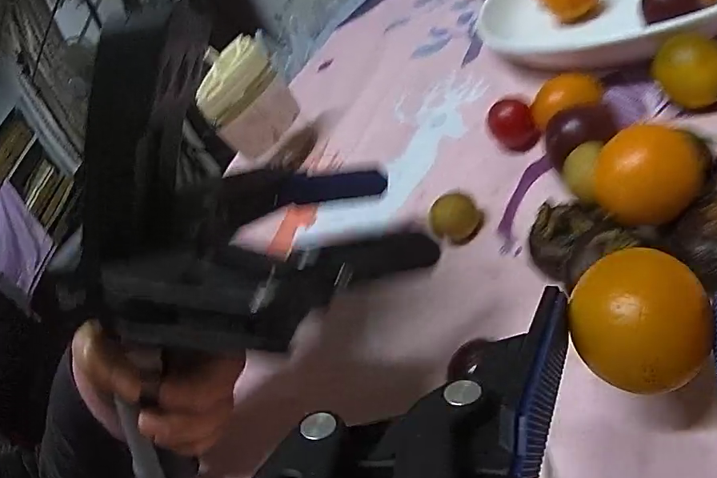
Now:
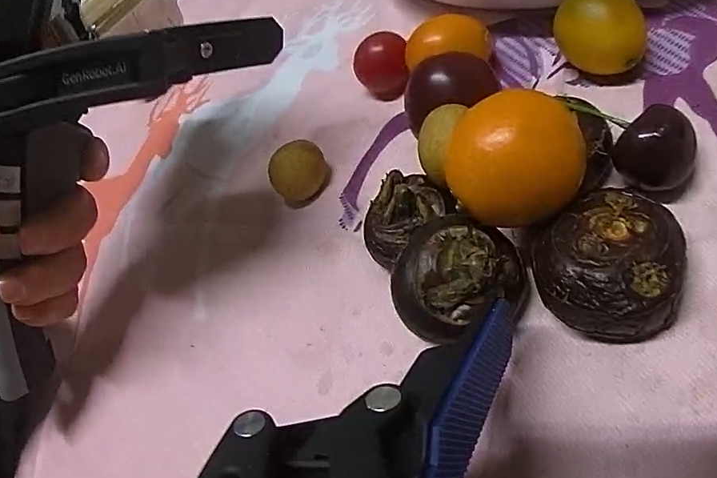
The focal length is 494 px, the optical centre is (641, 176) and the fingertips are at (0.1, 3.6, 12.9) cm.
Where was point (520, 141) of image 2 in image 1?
[653, 157]
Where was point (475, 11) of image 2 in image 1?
[582, 70]
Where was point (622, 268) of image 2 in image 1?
out of view
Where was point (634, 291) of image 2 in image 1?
out of view
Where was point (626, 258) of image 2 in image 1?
out of view
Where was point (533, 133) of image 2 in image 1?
[662, 149]
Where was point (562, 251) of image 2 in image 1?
[692, 236]
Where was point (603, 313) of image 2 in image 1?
out of view
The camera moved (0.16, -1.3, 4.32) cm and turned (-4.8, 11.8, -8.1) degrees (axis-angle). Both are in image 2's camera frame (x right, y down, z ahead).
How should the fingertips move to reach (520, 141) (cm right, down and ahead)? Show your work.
Same point in image 1: (653, 157)
Lens distortion: small
With the camera's turn undone = (653, 157) rotated by (4.8, -11.8, 8.1) degrees = (556, 109)
Shift in x = 556 - 520 = 36 px
Pixels from centre = 556 - 641 = -85 px
Depth = (focal length * move right - pixels from centre * move ahead) / shift = (494 * 0.16 - (-85) * 4.32) / 36 = (79.04 - (-367.2)) / 36 = 446.24 / 36 = 12.4 cm
Right of the camera = (x - centre x) * depth / focal length = (520 - 641) * 12.4 / 494 = -3.0 cm
Down from the camera = (y - centre y) * depth / focal length = (141 - 176) * 12.4 / 494 = -0.9 cm
From the fingertips = (right, down, depth) - fingertips = (-3.0, -0.9, 12.4) - (0.1, 3.6, 12.9) = (-3.1, -4.5, -0.5) cm
Between the fingers? no
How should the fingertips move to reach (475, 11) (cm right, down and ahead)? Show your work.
Same point in image 1: (582, 70)
Lens distortion: too large to triangulate
Depth ~ 24.2 cm
Right of the camera ~ -8.8 cm
Down from the camera ~ -8.8 cm
From the fingertips = (right, down, depth) - fingertips = (-8.8, -8.8, 24.2) - (0.1, 3.6, 12.9) = (-8.9, -12.4, 11.3) cm
Between the fingers? no
